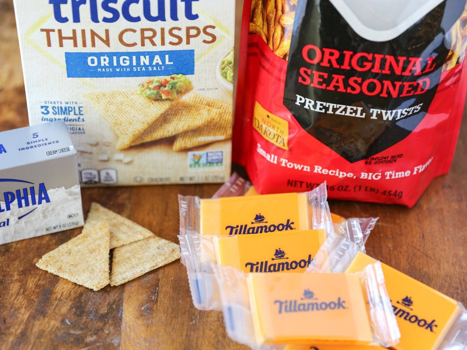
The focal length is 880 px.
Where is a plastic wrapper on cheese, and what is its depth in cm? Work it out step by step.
Position in the image: (239, 224)
Edges: (181, 255), (325, 190)
Apparent size = √((325 - 181)² + (255 - 190)²) = 158 px
True size ≈ 9.1 cm
Depth = focal length × true size / apparent size = 880 × 9.1 / 158 = 50.7 cm
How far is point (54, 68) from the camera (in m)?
0.508
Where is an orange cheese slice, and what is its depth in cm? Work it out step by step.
Position in the image: (309, 308)
Edges: (250, 301), (367, 316)
Apparent size = √((367 - 250)² + (316 - 301)²) = 118 px
True size ≈ 5.9 cm
Depth = focal length × true size / apparent size = 880 × 5.9 / 118 = 44.0 cm
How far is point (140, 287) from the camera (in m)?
0.485
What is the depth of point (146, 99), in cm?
52.1
